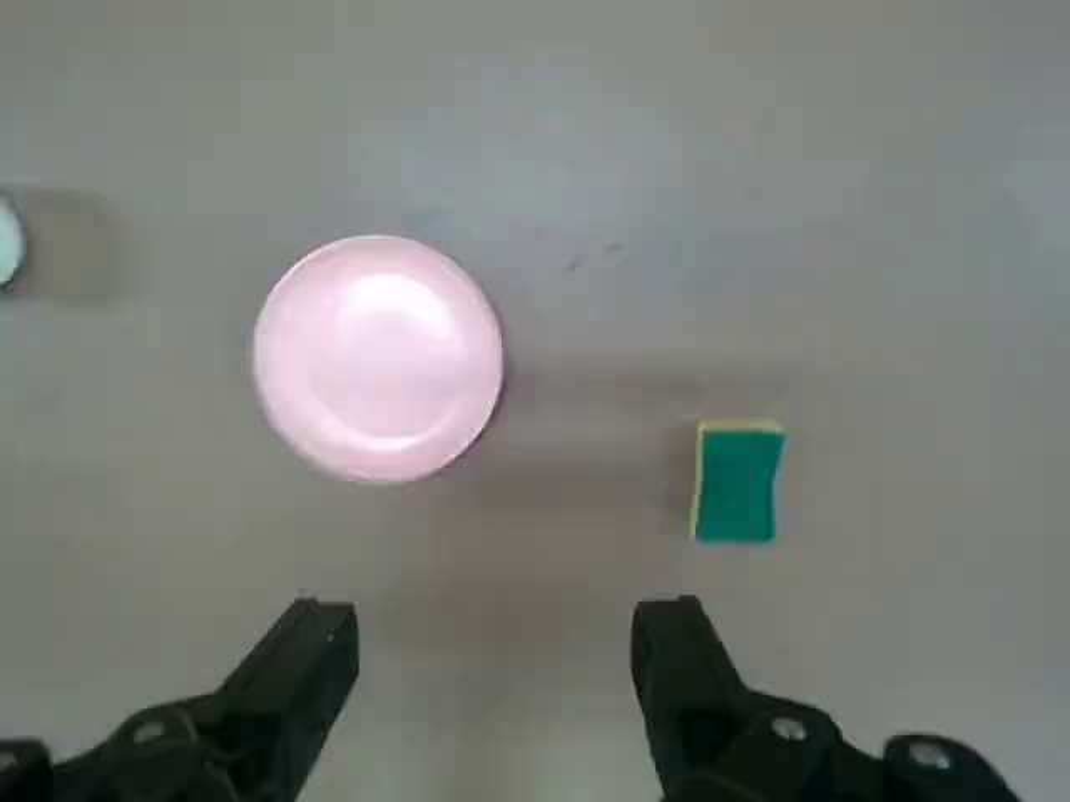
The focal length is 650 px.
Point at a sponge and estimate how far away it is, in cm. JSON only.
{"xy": [738, 488], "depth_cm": 54.2}
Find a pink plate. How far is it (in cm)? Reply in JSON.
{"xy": [378, 360], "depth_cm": 53.8}
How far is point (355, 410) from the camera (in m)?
0.546
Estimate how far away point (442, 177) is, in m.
0.514
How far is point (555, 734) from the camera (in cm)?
61.7
